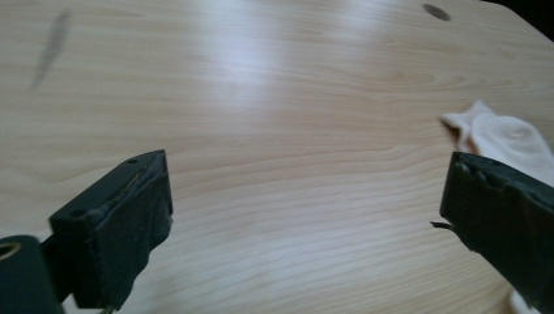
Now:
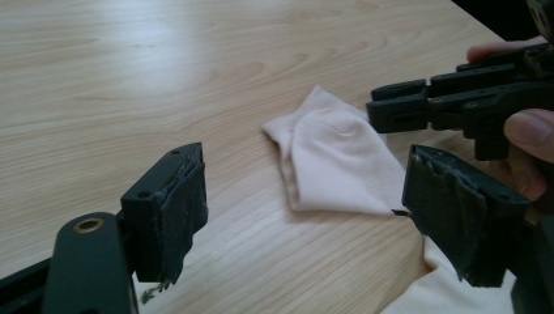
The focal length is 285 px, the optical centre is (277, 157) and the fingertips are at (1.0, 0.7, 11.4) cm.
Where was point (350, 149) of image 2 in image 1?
[517, 146]
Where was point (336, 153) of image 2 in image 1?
[505, 147]
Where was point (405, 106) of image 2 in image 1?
out of view
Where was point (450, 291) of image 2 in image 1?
out of view
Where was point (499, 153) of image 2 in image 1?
out of view
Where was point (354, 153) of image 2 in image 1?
[521, 150]
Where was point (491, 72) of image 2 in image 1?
out of view
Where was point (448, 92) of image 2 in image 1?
out of view
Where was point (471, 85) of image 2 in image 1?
out of view
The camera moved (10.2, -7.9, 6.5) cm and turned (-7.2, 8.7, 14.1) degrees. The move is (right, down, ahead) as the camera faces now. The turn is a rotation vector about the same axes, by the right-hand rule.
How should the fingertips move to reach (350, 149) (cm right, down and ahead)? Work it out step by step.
Same point in image 1: (517, 146)
Lens distortion: small
With the camera's turn undone = (517, 146) rotated by (7.2, -8.7, -14.1) degrees = (443, 64)
Shift in x = 443 - 350 = 93 px
Pixels from centre = 443 - 277 = 166 px
Depth = (focal length × move right - pixels from centre × move ahead) / shift = (285 × 10.2 - 166 × 6.5) / 93 = (2907 - 1079) / 93 = 1828 / 93 = 19.7 cm
Right of the camera = (x - centre x) × depth / focal length = (350 - 277) × 19.7 / 285 = 5.0 cm
Down from the camera = (y - centre y) × depth / focal length = (149 - 157) × 19.7 / 285 = -0.6 cm
From the fingertips = (right, down, depth) - fingertips = (5.0, -0.6, 19.7) - (1.0, 0.7, 11.4) = (4.0, -1.3, 8.3) cm
Between the fingers? no
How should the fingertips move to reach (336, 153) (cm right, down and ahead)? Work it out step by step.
Same point in image 1: (505, 147)
Lens distortion: small
With the camera's turn undone = (505, 147) rotated by (7.2, -8.7, -14.1) degrees = (433, 68)
Shift in x = 433 - 336 = 97 px
Pixels from centre = 433 - 277 = 156 px
Depth = (focal length × move right - pixels from centre × move ahead) / shift = (285 × 10.2 - 156 × 6.5) / 97 = (2907 - 1014) / 97 = 1893 / 97 = 19.5 cm
Right of the camera = (x - centre x) × depth / focal length = (336 - 277) × 19.5 / 285 = 4.0 cm
Down from the camera = (y - centre y) × depth / focal length = (153 - 157) × 19.5 / 285 = -0.3 cm
From the fingertips = (right, down, depth) - fingertips = (4.0, -0.3, 19.5) - (1.0, 0.7, 11.4) = (3.0, -1.0, 8.1) cm
Between the fingers? no
